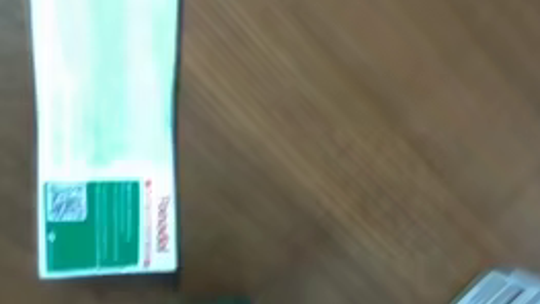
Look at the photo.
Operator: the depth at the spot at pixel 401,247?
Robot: Approx. 30.4 centimetres.
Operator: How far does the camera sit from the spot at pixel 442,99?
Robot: Approx. 30.3 centimetres.
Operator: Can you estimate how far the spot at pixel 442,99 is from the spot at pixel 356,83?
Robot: Approx. 4.1 centimetres.
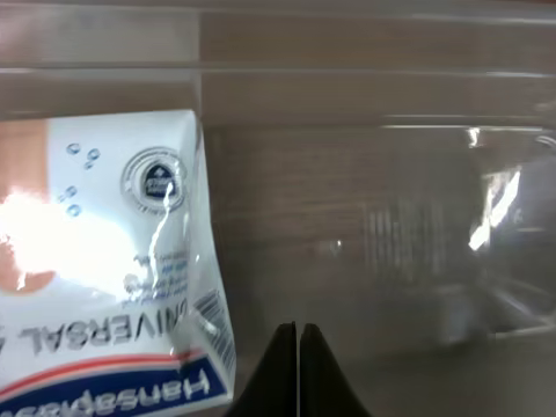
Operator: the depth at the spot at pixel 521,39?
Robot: Approx. 19.4 centimetres.
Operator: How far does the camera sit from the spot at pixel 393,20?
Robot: Approx. 18.7 centimetres.
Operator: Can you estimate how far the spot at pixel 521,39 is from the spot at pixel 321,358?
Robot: Approx. 21.2 centimetres.
